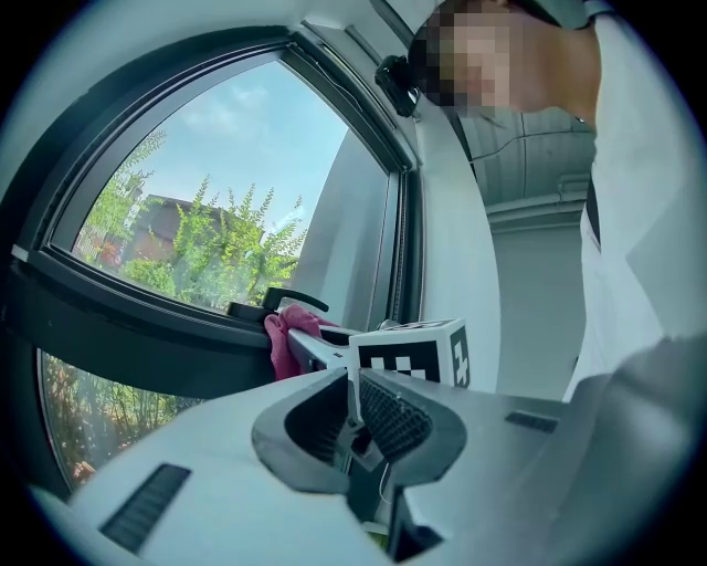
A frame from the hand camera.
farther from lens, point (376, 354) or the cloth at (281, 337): the cloth at (281, 337)
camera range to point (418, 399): 6 centimeters
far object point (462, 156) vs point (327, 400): point (462, 156)
